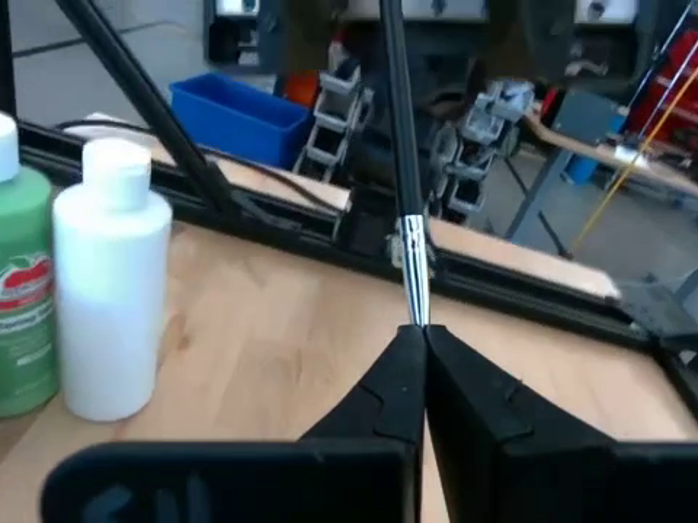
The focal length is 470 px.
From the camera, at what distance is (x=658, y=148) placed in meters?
2.236

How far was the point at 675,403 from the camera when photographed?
1.525 feet

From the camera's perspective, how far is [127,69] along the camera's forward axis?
397 mm

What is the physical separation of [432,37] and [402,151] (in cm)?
10.9

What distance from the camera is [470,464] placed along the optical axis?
68mm

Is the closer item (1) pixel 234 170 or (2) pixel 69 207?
(2) pixel 69 207

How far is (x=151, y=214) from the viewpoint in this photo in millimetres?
228

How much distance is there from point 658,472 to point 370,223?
43.8cm

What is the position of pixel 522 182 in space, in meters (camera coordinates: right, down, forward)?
(1.249, -0.569, 3.346)

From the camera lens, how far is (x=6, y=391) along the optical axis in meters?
0.257

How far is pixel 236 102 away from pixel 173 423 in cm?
206.5

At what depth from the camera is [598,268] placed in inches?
103.11

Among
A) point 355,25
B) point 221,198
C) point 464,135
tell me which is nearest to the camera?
point 355,25

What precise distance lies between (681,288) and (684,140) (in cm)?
83.4

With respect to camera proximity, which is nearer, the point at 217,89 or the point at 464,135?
the point at 464,135

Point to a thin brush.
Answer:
[402, 218]

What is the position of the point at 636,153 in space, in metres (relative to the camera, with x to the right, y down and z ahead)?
(1.227, -0.463, 1.956)

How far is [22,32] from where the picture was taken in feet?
9.497
